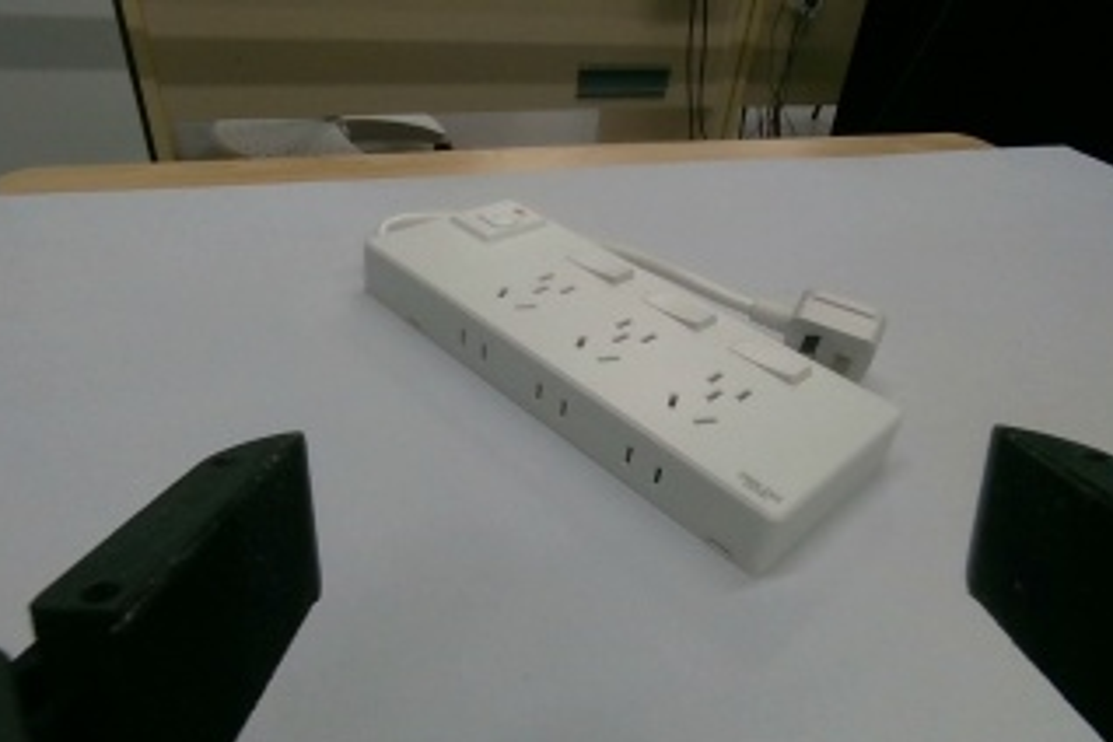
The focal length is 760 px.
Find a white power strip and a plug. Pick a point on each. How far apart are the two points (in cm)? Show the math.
White power strip: at (733, 428), depth ≈ 25.1 cm
Plug: at (834, 323), depth ≈ 30.1 cm
Difference in the image plane ≈ 6.6 cm
Depth difference = 30.1 − 25.1 = 5.0 cm
Total distance = √(difference in the image plane² + depth difference²) = √(6.6² + 5.0²) = 8.3 cm
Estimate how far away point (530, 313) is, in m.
0.295
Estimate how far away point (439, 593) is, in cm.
21.7
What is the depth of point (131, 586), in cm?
6.4
